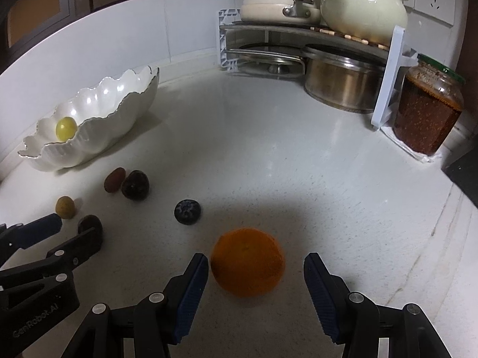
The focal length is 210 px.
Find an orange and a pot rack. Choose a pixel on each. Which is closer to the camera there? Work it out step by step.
Orange: at (248, 260), depth: about 11.1 cm
Pot rack: at (400, 56), depth: about 16.3 cm
Depths: 11.1 < 16.3
Answer: orange
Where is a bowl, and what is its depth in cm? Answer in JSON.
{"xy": [105, 111], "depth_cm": 31.2}
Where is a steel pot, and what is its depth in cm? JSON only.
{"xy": [345, 80], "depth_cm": 26.6}
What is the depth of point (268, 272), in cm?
11.1
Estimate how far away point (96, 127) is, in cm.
17.6
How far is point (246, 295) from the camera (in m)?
0.11
